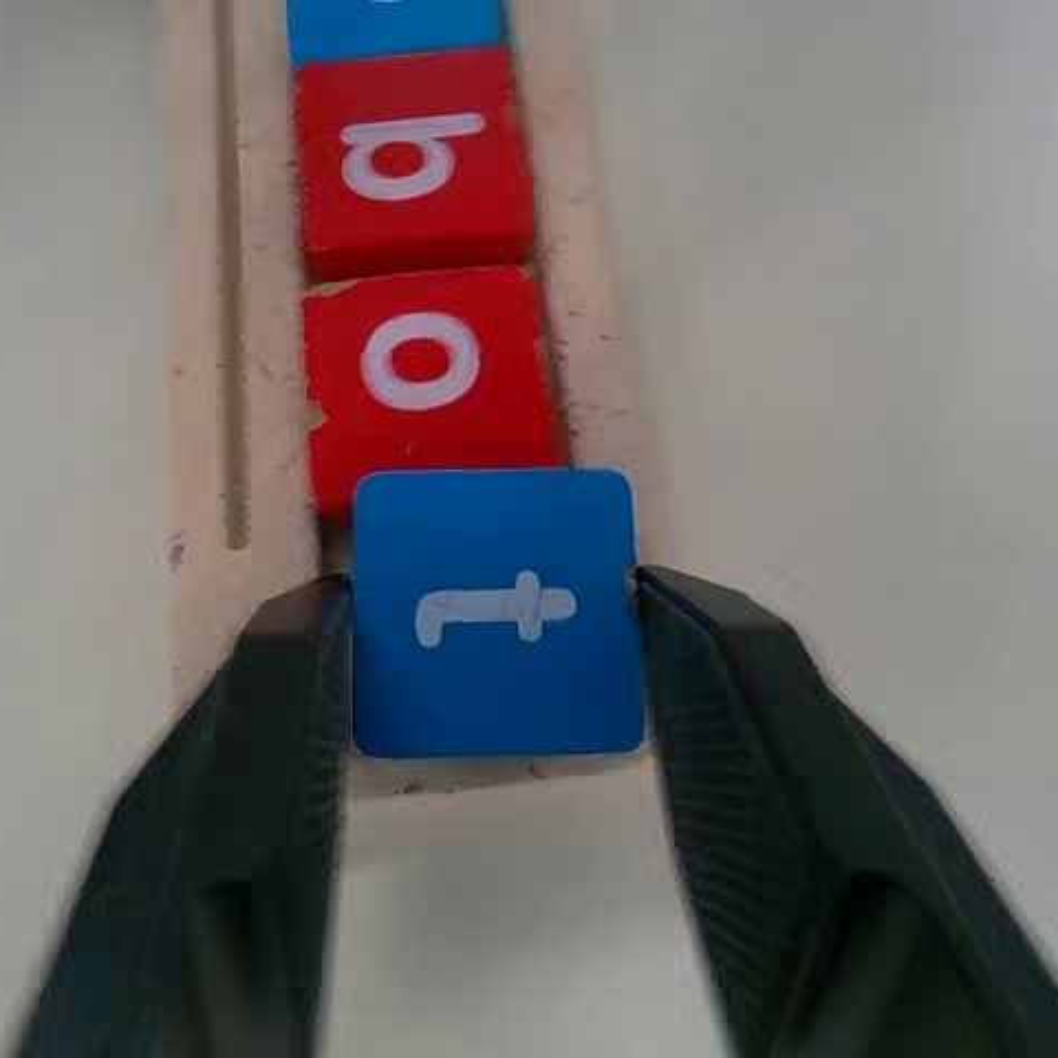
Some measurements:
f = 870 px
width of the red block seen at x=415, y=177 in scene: 0.029 m
